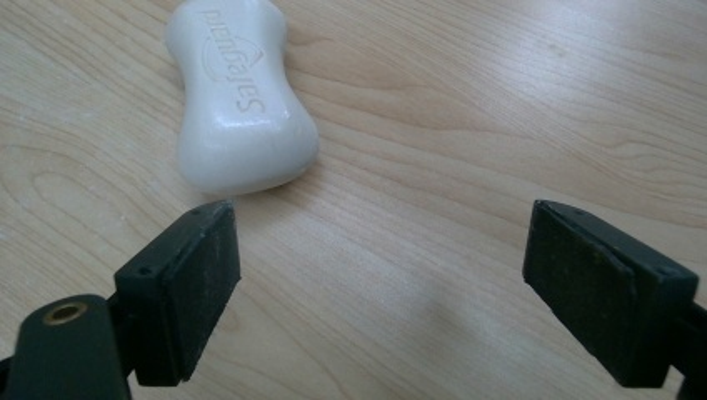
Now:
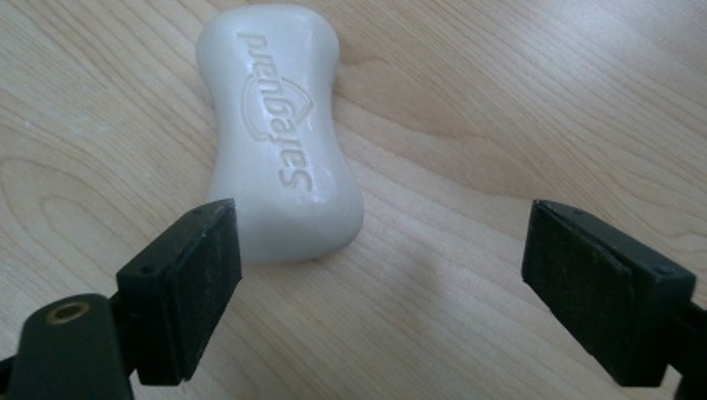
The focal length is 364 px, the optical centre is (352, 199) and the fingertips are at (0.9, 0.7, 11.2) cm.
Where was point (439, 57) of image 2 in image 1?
[377, 32]
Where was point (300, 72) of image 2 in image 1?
[250, 31]
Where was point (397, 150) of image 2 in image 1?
[349, 104]
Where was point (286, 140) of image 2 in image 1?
[241, 79]
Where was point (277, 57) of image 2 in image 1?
[230, 23]
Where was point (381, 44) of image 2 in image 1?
[325, 28]
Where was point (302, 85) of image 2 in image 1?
[252, 40]
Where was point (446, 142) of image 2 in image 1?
[391, 93]
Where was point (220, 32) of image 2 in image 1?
[182, 13]
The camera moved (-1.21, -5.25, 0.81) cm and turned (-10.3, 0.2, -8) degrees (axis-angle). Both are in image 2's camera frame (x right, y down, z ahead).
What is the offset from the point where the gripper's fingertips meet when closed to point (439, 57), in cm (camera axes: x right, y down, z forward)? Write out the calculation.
In image 1: (377, 32)
Lens distortion: small
Without the rotation = (377, 32) rotated by (10.3, -0.2, 8) degrees = (409, -49)
Parallax in y = -49 − 57 = -106 px
Pixels from centre = -49 − 199 = -248 px
Depth = (focal length × move down − pixels from centre × move ahead) / parallax = (364 × (-5.25) − (-248) × 0.81) / (-106) = (-1911 − (-200.88)) / (-106) = -1710.12 / (-106) = 16.1 cm
Right of the camera = (x − centre x) × depth / focal length = (439 − 352) × 16.1 / 364 = 3.8 cm
Down from the camera = (y − centre y) × depth / focal length = (57 − 199) × 16.1 / 364 = -6.3 cm
From the fingertips = (right, down, depth) − fingertips = (3.8, -6.3, 16.1) − (0.9, 0.7, 11.2) = (2.9, -7.0, 4.9) cm
Between the fingers? no
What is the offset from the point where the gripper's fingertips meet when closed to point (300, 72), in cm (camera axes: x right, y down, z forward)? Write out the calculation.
In image 1: (250, 31)
Lens distortion: small
Without the rotation = (250, 31) rotated by (10.3, -0.2, 8) degrees = (269, -71)
Parallax in y = -71 − 72 = -143 px
Pixels from centre = -71 − 199 = -270 px
Depth = (focal length × move down − pixels from centre × move ahead) / parallax = (364 × (-5.25) − (-270) × 0.81) / (-143) = (-1911 − (-218.7)) / (-143) = -1692.3 / (-143) = 11.8 cm
Right of the camera = (x − centre x) × depth / focal length = (300 − 352) × 11.8 / 364 = -1.7 cm
Down from the camera = (y − centre y) × depth / focal length = (72 − 199) × 11.8 / 364 = -4.1 cm
From the fingertips = (right, down, depth) − fingertips = (-1.7, -4.1, 11.8) − (0.9, 0.7, 11.2) = (-2.6, -4.8, 0.6) cm
Between the fingers? no
